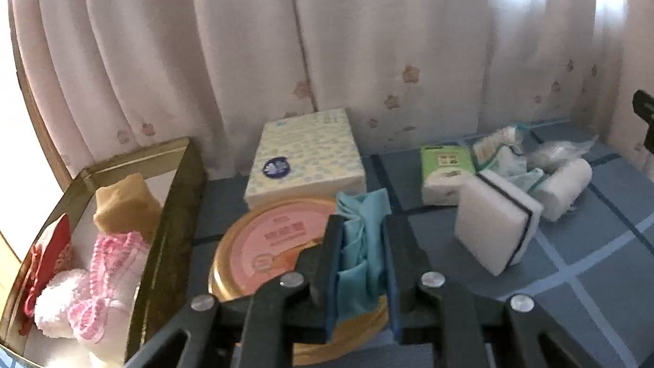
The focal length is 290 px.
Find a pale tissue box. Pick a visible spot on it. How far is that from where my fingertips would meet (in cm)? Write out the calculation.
Where the fingertips would meet: pixel (362, 226), depth ≈ 13.1 cm
Pale tissue box: pixel (311, 157), depth ≈ 22.8 cm
Ahead = object depth - fingertip depth = 22.8 - 13.1 = 9.7 cm
Right of the fingertips ≈ -4.1 cm
Down from the fingertips ≈ -2.9 cm
Distance = sqrt(ahead^2 + right^2 + down^2) = sqrt(9.7^2 + (-4.1)^2 + (-2.9)^2) = 10.9 cm
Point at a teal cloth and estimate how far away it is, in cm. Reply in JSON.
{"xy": [361, 288], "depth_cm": 9.0}
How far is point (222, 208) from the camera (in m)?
0.261
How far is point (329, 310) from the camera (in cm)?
6.9
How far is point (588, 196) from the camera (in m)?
0.222
